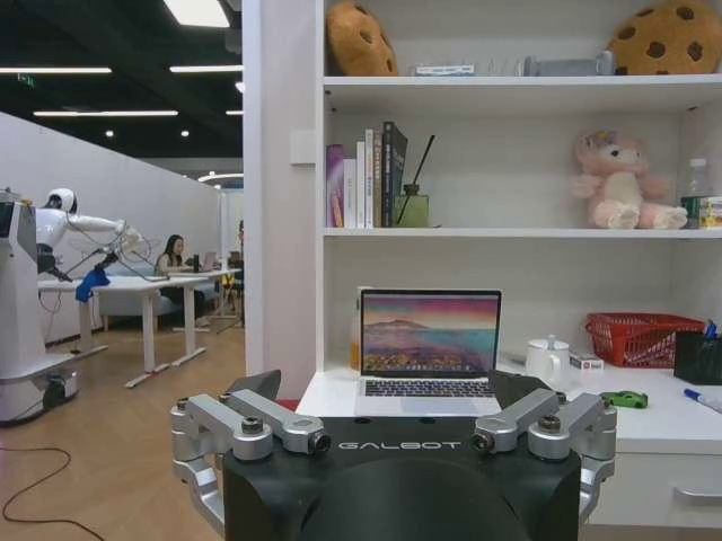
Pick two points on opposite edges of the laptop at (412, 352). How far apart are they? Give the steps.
True size ≈ 29.3 cm
Edges: (361, 351), (495, 354)
Size in pixels = √((495 − 361)² + (354 − 351)²) = 134 px
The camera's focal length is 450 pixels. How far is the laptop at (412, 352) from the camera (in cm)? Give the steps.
Depth = focal length × true size ÷ size in pixels = 450 × 29.3 ÷ 134 = 98.4 cm
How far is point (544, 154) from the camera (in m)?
1.237
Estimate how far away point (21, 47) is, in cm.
561.3
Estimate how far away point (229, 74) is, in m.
6.401
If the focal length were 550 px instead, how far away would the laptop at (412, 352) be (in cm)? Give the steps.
Depth = focal length × true size ÷ size in pixels = 550 × 29.3 ÷ 134 = 120.3 cm
